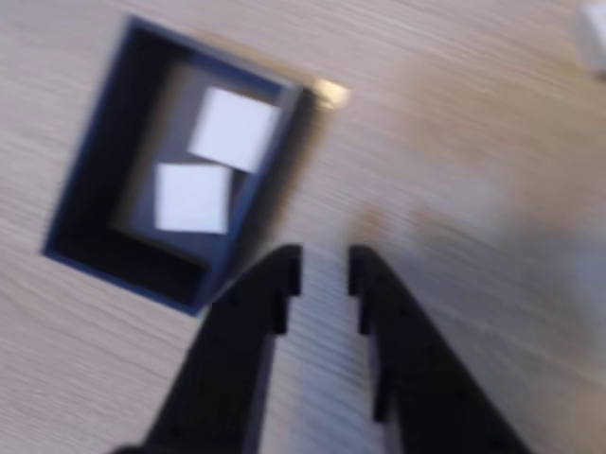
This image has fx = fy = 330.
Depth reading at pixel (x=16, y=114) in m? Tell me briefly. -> The camera is 0.153m from pixel (x=16, y=114).
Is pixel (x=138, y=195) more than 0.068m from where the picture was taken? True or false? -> true
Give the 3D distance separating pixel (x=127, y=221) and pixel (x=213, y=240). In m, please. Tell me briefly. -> 0.040m
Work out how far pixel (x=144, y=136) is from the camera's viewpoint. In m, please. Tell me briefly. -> I'd estimate 0.144m.
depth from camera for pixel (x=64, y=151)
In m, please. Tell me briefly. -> Its depth is about 0.151m.
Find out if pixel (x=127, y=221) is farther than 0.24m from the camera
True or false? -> false
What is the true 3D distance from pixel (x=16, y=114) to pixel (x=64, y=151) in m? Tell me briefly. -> 0.032m or so.
